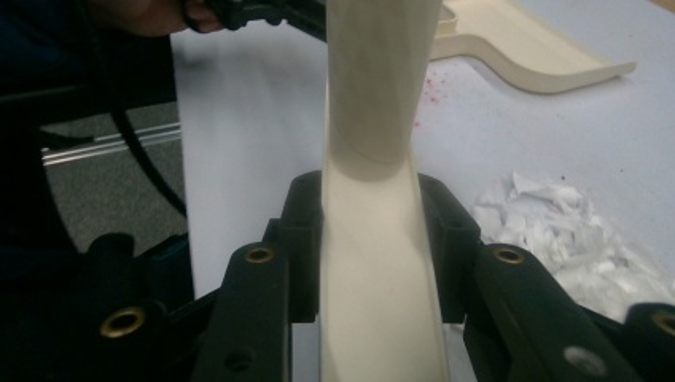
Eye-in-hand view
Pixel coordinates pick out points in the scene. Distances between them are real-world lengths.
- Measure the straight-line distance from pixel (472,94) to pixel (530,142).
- 5.9 cm
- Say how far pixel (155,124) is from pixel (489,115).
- 123.9 cm
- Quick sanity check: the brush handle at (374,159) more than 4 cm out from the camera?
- yes
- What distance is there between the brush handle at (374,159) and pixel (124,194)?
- 112.5 cm
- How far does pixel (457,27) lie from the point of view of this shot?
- 32.6 cm
